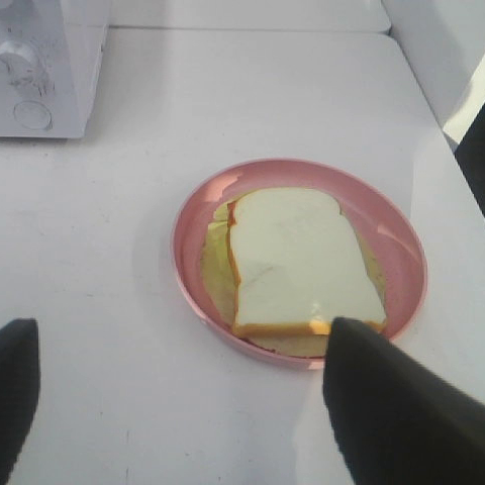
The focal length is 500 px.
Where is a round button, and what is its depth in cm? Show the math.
Pixel: (32, 115)
Opposite edges: (14, 115), (51, 115)
Span in the image = 51 − 14 = 37 px
Real span ≈ 3.5 cm
Distance from the camera = focal length × real span ÷ span in the image = 500 × 3.5 ÷ 37 = 47.3 cm
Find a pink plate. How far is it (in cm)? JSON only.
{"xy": [391, 237], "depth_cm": 44.9}
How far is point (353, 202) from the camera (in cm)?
47.1
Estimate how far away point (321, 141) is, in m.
0.549
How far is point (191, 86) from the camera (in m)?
0.609
